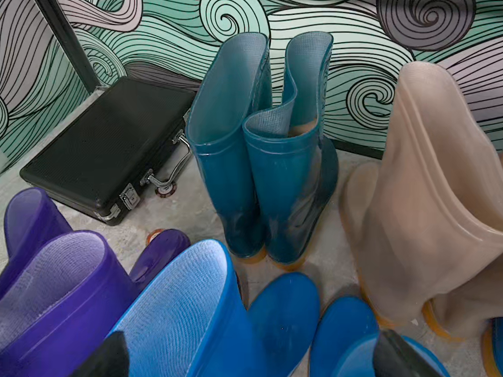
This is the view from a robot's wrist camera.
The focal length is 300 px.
fingertips to the beige boot at (432, 208) (centimetres) ... 17.8
